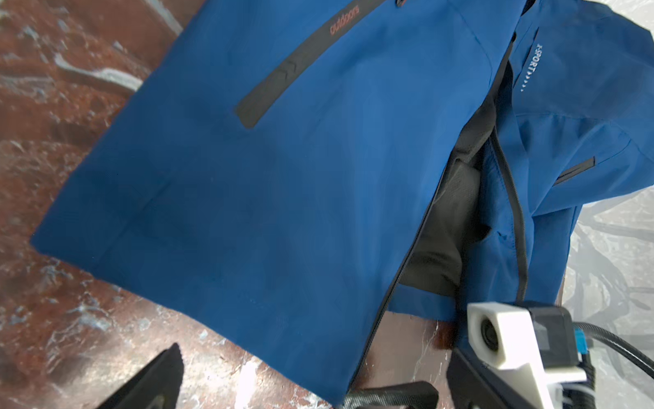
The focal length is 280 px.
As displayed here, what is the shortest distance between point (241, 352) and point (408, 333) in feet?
0.554

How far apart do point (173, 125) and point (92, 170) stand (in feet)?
0.118

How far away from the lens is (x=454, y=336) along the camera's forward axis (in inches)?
12.29

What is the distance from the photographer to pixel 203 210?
13.2 centimetres

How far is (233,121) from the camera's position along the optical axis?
140mm

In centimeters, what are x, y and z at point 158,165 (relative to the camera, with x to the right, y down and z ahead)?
(-7.5, -1.6, 11.9)

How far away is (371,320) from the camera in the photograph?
0.189 meters

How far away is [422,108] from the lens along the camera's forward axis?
216mm

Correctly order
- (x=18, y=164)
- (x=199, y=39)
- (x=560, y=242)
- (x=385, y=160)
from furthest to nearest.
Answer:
(x=560, y=242) > (x=385, y=160) > (x=199, y=39) > (x=18, y=164)

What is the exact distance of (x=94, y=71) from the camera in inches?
4.47

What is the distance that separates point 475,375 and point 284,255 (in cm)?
10.3

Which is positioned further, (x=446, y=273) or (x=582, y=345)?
(x=446, y=273)

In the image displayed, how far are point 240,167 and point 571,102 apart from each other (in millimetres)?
387

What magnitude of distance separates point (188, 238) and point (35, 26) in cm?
9.6

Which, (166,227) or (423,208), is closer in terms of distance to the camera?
(166,227)

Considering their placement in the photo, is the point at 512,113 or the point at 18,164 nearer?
the point at 18,164

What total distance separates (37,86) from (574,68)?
52.4 centimetres

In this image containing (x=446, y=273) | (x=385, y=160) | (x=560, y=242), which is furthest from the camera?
(x=560, y=242)

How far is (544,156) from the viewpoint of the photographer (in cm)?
31.1

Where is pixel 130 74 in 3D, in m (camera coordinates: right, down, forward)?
(-0.090, -0.055, 0.122)

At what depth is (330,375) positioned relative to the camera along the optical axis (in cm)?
16.9

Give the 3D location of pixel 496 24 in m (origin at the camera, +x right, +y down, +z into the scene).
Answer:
(0.155, -0.155, 0.263)

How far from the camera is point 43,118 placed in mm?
104
